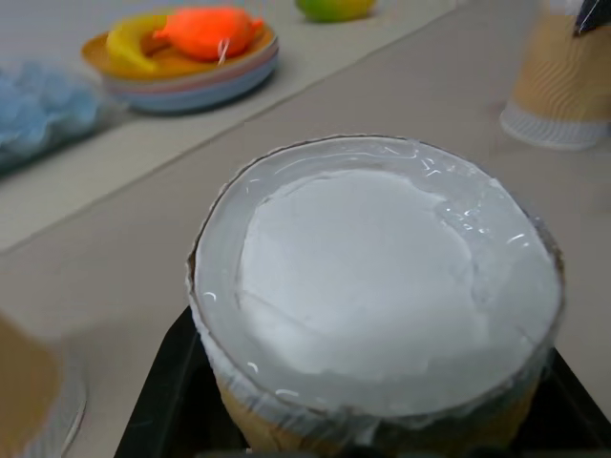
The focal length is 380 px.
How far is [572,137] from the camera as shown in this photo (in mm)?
260

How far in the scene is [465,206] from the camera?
0.065m

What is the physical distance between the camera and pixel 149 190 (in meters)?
0.285

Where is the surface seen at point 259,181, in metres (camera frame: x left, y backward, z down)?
(0.009, -0.069, -0.009)

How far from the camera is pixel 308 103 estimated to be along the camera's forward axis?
0.367 m

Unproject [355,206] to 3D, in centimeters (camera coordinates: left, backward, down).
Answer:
(-0.9, -6.8, -0.4)

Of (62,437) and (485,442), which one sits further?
(62,437)

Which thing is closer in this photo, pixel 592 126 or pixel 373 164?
pixel 373 164

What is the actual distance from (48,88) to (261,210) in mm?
409

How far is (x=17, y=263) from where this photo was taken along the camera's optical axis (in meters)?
0.241

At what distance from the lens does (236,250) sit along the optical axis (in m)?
0.062

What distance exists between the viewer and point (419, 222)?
0.213ft

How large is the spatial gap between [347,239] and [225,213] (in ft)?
0.070

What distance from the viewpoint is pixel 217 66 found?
0.340 m

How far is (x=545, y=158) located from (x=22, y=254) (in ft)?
1.185

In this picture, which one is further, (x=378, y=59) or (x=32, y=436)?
(x=378, y=59)

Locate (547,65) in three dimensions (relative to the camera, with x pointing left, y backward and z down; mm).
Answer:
(-155, -241, -105)

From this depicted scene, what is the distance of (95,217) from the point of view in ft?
0.879

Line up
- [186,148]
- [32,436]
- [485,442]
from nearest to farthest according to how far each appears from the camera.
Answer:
[485,442] → [32,436] → [186,148]

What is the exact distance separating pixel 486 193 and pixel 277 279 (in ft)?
0.128

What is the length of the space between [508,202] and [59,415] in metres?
0.189

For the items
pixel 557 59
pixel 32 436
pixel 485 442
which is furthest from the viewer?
pixel 557 59

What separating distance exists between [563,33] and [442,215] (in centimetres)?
23.7
